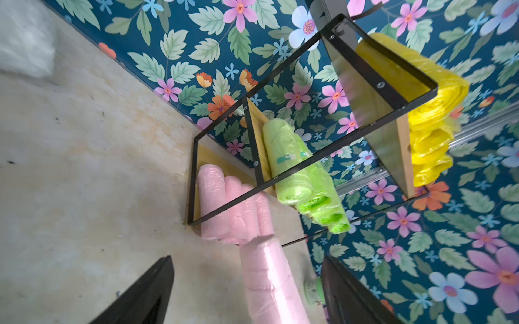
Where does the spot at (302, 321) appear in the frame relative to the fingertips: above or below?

Below

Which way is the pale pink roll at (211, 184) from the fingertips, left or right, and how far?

7.7 cm to the left

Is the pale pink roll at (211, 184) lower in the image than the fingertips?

No

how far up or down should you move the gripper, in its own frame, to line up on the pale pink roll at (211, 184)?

10.7 cm down

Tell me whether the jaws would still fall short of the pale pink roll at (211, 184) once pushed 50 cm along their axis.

No

